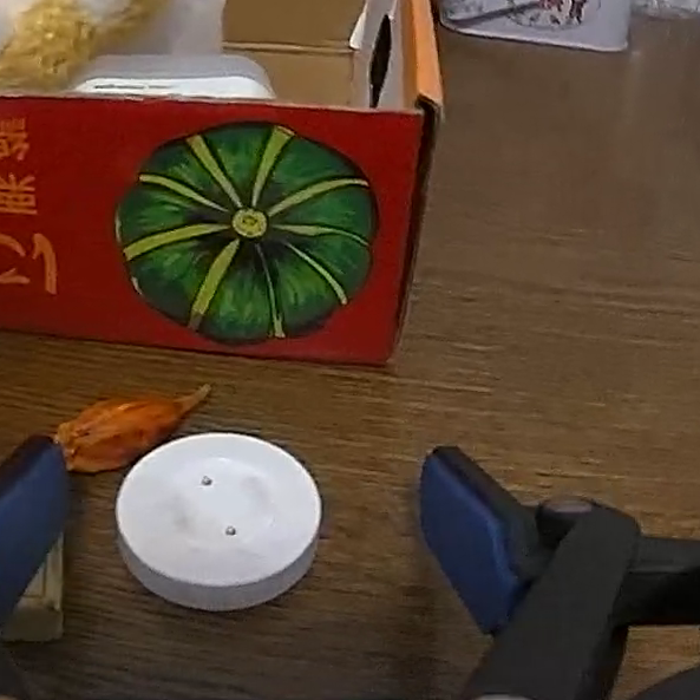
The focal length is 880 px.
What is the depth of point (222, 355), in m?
0.218
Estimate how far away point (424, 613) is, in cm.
15.5
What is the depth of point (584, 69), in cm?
40.7
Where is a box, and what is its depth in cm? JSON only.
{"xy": [79, 215], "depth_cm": 19.8}
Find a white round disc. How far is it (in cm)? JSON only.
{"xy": [217, 518], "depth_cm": 16.4}
